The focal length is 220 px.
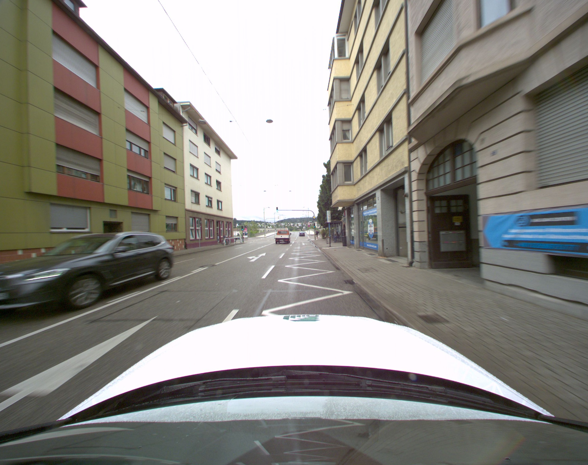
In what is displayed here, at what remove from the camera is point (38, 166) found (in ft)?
34.8

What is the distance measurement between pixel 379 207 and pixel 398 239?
188cm

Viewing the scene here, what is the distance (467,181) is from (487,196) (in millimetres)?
1031

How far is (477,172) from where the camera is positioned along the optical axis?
503cm

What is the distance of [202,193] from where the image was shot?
28663 mm

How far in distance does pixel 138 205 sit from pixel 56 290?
47.9ft

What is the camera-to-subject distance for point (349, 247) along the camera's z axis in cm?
1838

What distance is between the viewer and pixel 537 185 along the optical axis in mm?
4012

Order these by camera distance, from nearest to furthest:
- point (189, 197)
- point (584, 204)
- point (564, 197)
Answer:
point (584, 204) < point (564, 197) < point (189, 197)

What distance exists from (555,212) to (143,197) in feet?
71.3

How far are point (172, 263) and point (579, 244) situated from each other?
1019 centimetres

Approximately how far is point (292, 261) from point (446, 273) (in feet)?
23.0

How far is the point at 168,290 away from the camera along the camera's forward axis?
234 inches

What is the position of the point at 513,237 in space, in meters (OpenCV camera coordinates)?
(4.16, 0.13, 4.24)

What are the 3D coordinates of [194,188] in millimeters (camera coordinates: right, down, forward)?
(-12561, -5098, 26711)

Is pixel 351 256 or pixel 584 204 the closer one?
pixel 584 204

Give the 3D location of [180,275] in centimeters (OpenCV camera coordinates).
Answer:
(-438, 164, 818)

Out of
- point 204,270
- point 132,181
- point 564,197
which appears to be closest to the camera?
point 564,197

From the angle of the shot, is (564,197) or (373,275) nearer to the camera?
(564,197)

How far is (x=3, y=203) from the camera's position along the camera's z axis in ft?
31.2

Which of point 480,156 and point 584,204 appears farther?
point 480,156

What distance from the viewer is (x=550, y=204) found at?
3.60 meters

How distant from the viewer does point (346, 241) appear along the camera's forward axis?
2029 cm
